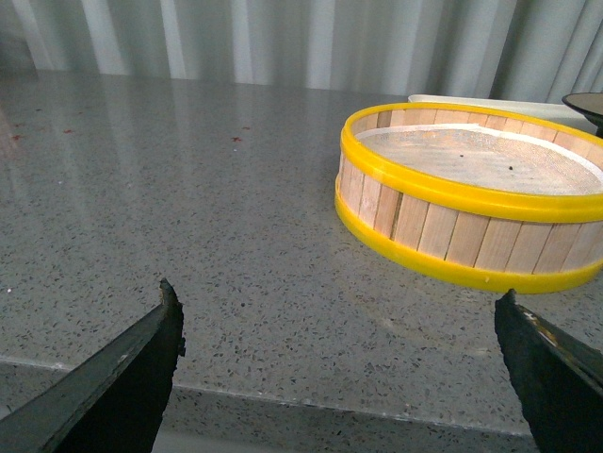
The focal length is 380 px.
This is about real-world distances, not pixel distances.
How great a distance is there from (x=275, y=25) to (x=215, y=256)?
2.044ft

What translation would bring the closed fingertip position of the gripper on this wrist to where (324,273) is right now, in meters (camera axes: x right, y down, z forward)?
(0.006, 0.005, 0.142)

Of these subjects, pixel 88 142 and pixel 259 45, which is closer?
pixel 88 142

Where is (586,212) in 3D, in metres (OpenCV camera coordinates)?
(0.158, -0.011, 0.206)

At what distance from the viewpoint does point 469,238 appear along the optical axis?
223mm

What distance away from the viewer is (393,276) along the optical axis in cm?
24.4

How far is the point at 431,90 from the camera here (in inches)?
29.75

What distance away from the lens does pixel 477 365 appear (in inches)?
7.33

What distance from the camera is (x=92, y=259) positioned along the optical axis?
9.69 inches

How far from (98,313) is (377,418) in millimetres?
155

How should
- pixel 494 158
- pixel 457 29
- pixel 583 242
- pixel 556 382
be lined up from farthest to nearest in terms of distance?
1. pixel 457 29
2. pixel 494 158
3. pixel 583 242
4. pixel 556 382

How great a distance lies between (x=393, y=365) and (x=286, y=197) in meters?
0.187

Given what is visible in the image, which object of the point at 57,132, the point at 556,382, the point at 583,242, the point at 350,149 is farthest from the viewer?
the point at 57,132

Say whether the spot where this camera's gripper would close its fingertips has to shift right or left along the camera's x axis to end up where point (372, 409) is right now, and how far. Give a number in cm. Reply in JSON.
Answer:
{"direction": "right", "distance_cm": 2.2}

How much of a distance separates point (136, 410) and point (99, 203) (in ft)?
0.906

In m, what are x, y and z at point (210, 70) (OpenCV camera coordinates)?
(-0.188, -0.335, 0.775)

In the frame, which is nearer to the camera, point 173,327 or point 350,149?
point 173,327

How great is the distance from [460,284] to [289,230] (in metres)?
0.125

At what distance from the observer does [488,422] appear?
160 millimetres

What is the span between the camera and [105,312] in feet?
0.675

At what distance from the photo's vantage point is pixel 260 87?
73.8cm

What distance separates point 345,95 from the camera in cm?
71.6

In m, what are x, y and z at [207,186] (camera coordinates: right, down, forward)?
(-0.086, -0.042, 0.348)

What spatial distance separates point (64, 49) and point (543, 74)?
94.8 cm

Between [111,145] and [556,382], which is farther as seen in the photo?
[111,145]

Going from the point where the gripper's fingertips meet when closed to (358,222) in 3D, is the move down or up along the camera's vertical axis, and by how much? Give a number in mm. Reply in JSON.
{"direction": "up", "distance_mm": 29}

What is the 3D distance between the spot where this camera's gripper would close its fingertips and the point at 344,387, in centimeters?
8.7
